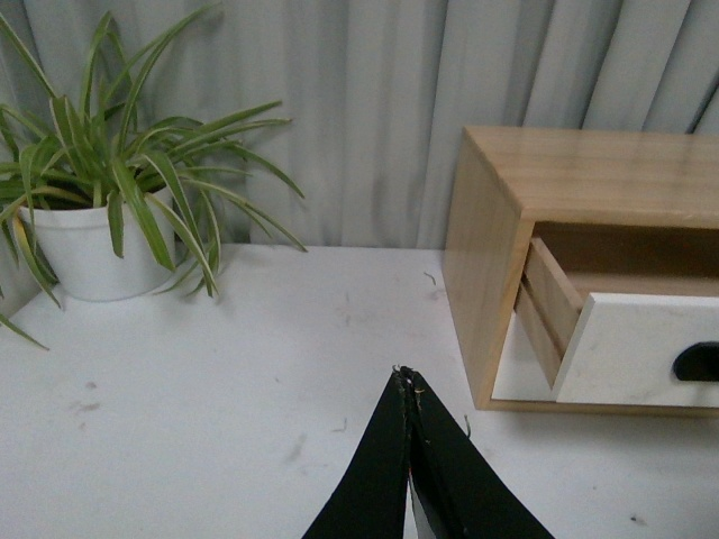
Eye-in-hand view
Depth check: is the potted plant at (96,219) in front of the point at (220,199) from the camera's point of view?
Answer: Yes
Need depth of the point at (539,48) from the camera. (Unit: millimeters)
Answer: I'd say 548 mm.
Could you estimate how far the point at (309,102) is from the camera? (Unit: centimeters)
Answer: About 58.7 cm.
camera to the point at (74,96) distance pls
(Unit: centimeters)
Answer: I'd say 56.5 cm.
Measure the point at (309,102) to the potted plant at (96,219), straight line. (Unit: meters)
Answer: 0.295 m or so.
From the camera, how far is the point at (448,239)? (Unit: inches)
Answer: I'd estimate 23.7 in.
